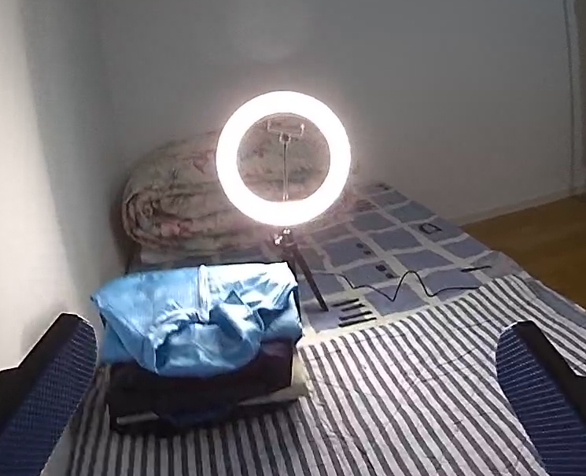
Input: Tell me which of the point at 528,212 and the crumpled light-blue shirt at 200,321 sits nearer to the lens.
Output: The crumpled light-blue shirt at 200,321.
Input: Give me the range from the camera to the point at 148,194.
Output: 4.6 feet.
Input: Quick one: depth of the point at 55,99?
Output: 3.3 feet.
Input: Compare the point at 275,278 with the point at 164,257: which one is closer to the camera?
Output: The point at 275,278.
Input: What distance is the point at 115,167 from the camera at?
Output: 5.4 feet.
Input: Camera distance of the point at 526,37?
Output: 6.8 feet.
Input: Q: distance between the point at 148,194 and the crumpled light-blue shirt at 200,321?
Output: 2.5 feet.
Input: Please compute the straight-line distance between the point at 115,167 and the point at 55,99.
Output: 2.1 feet.
